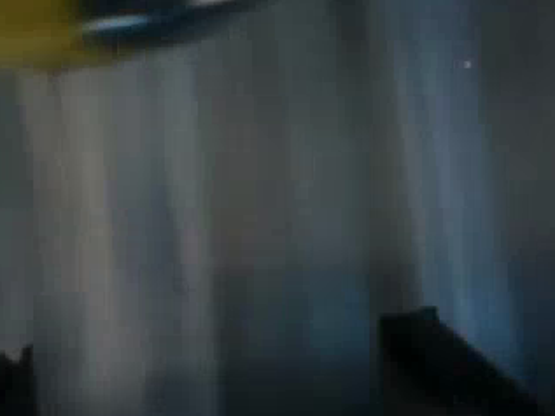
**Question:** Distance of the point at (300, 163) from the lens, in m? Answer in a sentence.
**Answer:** The depth is 0.188 m.

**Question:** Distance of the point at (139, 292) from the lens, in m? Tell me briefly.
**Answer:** 0.198 m from the camera.

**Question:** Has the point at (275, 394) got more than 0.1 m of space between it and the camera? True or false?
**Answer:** True

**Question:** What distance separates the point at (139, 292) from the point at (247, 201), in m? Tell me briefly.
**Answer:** 0.028 m or so.

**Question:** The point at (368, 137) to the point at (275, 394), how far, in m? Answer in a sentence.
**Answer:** They're about 0.056 m apart.

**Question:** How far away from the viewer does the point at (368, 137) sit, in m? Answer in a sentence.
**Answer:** It's 0.186 m away.

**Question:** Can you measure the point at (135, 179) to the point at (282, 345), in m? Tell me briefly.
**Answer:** Around 0.044 m, point to point.

